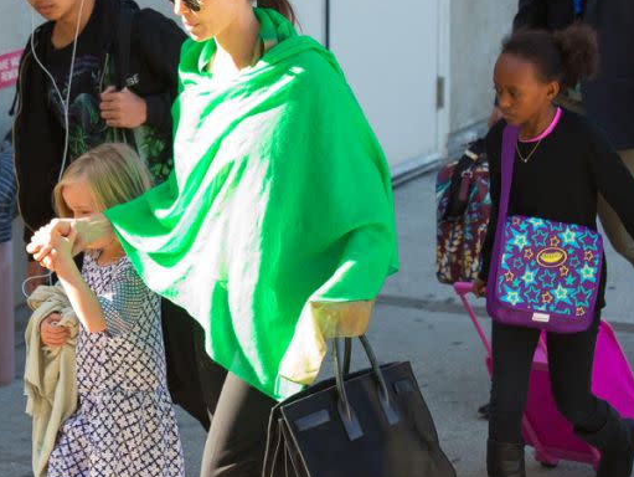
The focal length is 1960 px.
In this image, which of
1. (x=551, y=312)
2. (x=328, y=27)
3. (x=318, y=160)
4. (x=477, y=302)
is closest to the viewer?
(x=318, y=160)

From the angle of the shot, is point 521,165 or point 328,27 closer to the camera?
point 521,165

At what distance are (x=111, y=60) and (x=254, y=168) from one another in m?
1.23

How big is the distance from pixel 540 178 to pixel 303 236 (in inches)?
49.1

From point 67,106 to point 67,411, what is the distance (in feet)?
3.07

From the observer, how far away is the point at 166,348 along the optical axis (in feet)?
16.3

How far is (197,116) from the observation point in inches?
177

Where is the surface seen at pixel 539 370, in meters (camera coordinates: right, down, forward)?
(0.69, 0.41, 6.05)

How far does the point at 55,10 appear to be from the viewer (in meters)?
5.39

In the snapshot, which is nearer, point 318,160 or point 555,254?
point 318,160

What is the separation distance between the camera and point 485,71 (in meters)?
10.8

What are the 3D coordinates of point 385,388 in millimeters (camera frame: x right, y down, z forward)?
(152, 333, 4353)

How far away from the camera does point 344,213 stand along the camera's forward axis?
431 centimetres

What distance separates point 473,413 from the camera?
22.1 feet

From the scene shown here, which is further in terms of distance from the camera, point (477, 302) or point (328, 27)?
point (328, 27)

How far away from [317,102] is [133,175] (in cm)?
72

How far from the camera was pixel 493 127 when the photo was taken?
18.6 ft

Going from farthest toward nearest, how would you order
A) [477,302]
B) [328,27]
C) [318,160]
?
[328,27] > [477,302] > [318,160]

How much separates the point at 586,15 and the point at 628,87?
29 cm

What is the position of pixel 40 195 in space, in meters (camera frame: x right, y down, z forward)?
(-0.78, -0.12, 5.53)

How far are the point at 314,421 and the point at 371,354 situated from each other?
193 mm

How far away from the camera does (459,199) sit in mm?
5932

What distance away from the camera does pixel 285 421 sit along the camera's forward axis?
4.16 metres
